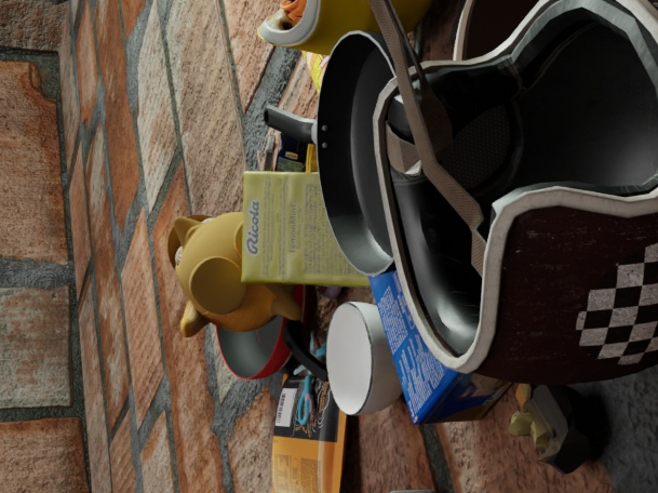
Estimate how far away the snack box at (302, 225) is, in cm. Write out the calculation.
Edge pixels: (241, 277), (367, 277)
Physical span ≈ 13.1 cm
Span in the image = 367 − 241 = 126 px
Focal length ≈ 990 px
Distance = focal length × physical span / span in the image = 990 × 13.1 / 126 = 102.9 cm
